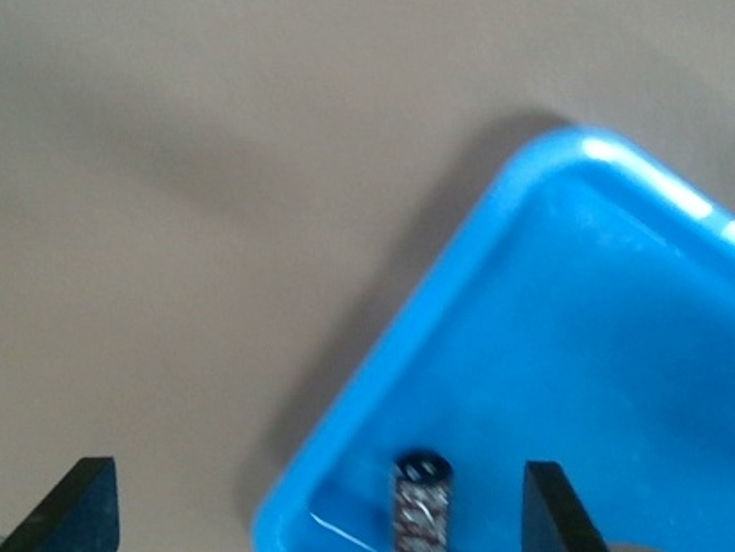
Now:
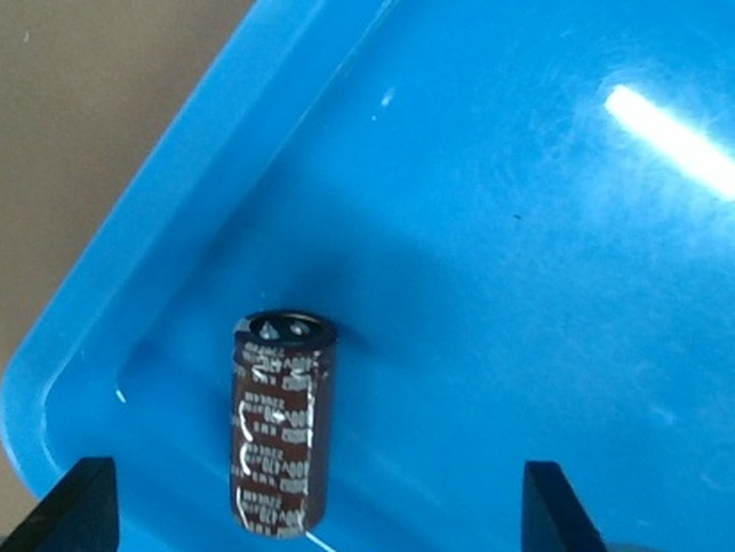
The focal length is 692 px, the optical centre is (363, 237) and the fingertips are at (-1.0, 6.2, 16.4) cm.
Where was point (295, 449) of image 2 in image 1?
[433, 538]
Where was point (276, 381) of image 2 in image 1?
[420, 500]
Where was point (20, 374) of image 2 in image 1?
[266, 516]
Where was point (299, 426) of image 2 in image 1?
[435, 524]
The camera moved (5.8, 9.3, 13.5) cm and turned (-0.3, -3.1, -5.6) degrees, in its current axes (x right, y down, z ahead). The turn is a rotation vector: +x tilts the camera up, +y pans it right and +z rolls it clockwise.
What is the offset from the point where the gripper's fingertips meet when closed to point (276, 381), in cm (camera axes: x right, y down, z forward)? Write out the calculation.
Match in image 1: (420, 500)
Lens distortion: small
Without the rotation = (420, 500) rotated by (0.3, 3.1, 5.6) degrees = (432, 503)
Disparity in x = 432 − 276 = 156 px
Pixels from centre = 432 − 363 = 69 px
Depth = (focal length × move right − pixels from centre × move ahead) / disparity = (692 × 5.8 − 69 × 13.5) / 156 = (4013.6 − 931.5) / 156 = 3082.1 / 156 = 19.8 cm
Right of the camera = (x − centre x) × depth / focal length = (276 − 363) × 19.8 / 692 = -2.5 cm
Down from the camera = (y − centre y) × depth / focal length = (381 − 237) × 19.8 / 692 = 4.1 cm
Offset = (right, down, depth) − fingertips = (-2.5, 4.1, 19.8) − (-1.0, 6.2, 16.4) = (-1.5, -2.1, 3.4) cm
Between the fingers? no
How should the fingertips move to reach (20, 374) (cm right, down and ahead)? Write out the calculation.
Match in image 1: (266, 516)
Lens distortion: small
Without the rotation = (266, 516) rotated by (0.3, 3.1, 5.6) degrees = (278, 501)
Disparity in x = 278 − 20 = 258 px
Pixels from centre = 278 − 363 = -85 px
Depth = (focal length × move right − pixels from centre × move ahead) / disparity = (692 × 5.8 − (-85) × 13.5) / 258 = (4013.6 − (-1147.5)) / 258 = 5161.1 / 258 = 20.0 cm
Right of the camera = (x − centre x) × depth / focal length = (20 − 363) × 20.0 / 692 = -9.9 cm
Down from the camera = (y − centre y) × depth / focal length = (374 − 237) × 20.0 / 692 = 4.0 cm
Offset = (right, down, depth) − fingertips = (-9.9, 4.0, 20.0) − (-1.0, 6.2, 16.4) = (-8.9, -2.2, 3.6) cm
Between the fingers? no
